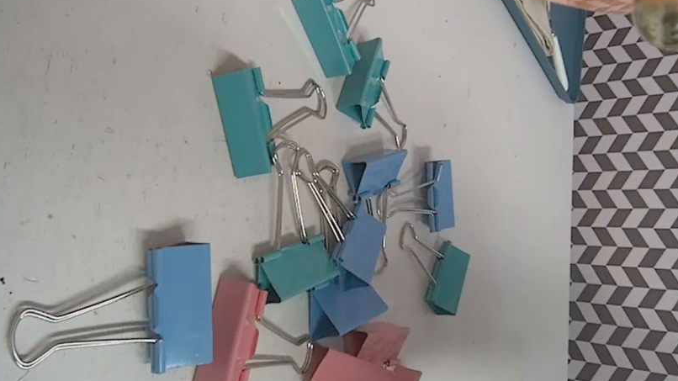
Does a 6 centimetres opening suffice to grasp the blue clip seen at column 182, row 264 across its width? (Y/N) Y.
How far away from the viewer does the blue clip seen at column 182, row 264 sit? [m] 0.253 metres from the camera.
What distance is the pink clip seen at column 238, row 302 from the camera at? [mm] Roughly 280 millimetres from the viewpoint.
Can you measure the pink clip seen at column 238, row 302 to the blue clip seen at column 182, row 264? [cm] roughly 4.1 centimetres
